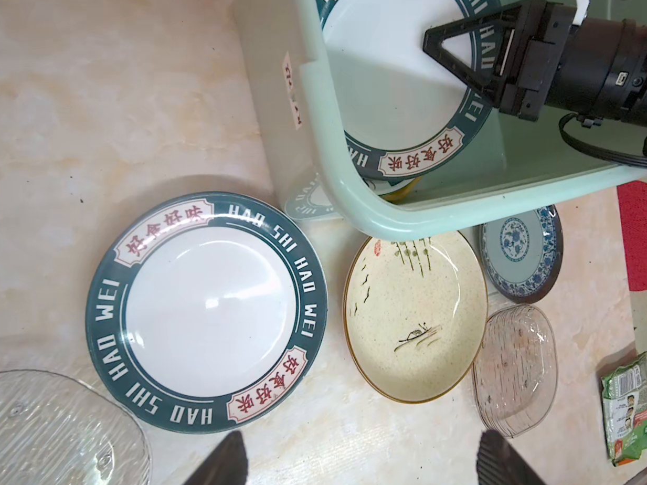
Query: Which half of the photo could you skip when looking for the part of the blue patterned plate at (524, 240), left or right?
1: right 2: left
Result: 2: left
Query: If the blue patterned plate at (524, 240) swapped spots with whatever lies at the centre of the frame, would the centre item head left or right?
1: right 2: left
Result: 1: right
